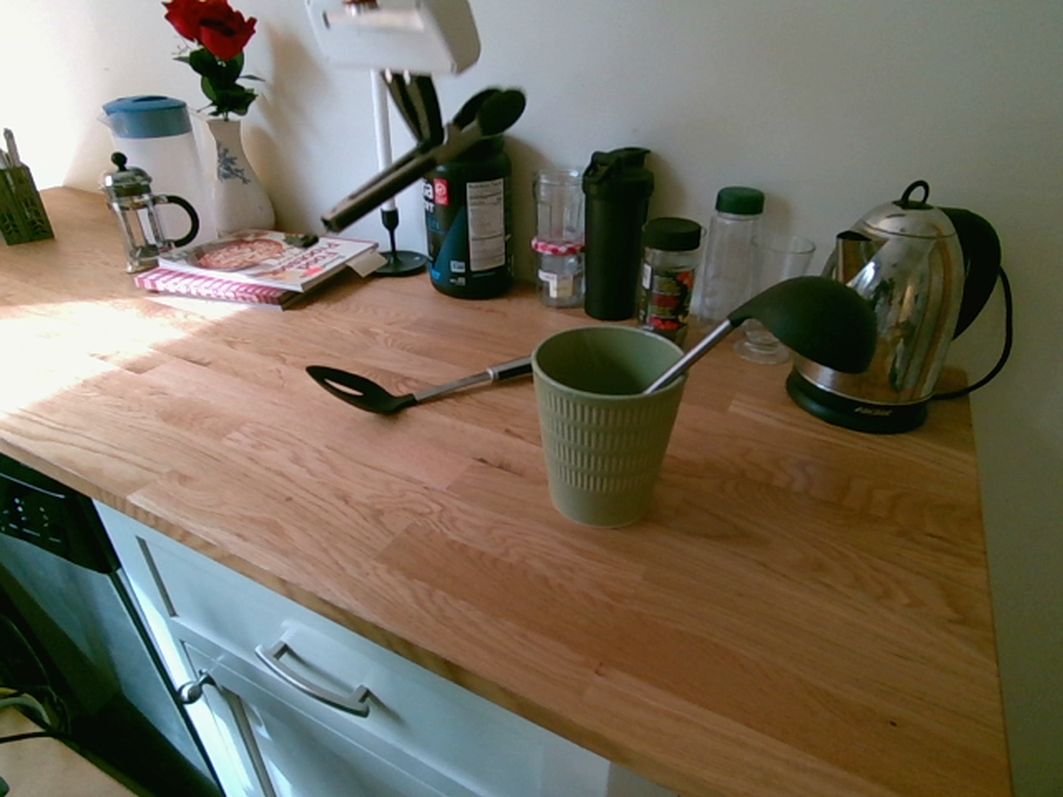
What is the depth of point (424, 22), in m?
0.555
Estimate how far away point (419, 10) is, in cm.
54.2
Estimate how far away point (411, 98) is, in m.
0.651
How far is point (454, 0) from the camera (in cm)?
54.8
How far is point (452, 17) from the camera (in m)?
0.551
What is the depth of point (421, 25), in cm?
56.5
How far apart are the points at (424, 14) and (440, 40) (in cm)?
2.3
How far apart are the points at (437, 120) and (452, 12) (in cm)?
13.7
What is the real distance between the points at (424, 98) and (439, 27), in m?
0.109
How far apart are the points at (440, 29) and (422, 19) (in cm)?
2.1
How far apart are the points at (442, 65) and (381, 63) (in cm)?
9.0
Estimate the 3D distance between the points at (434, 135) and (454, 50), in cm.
13.0
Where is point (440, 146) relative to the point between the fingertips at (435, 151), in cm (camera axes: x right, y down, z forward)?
0.6, -0.3, -0.7
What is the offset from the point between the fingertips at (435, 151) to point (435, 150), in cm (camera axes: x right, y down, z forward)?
0.2, 0.2, -1.1
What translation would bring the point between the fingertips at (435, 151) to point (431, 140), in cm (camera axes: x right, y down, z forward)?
-0.2, -0.3, -2.3
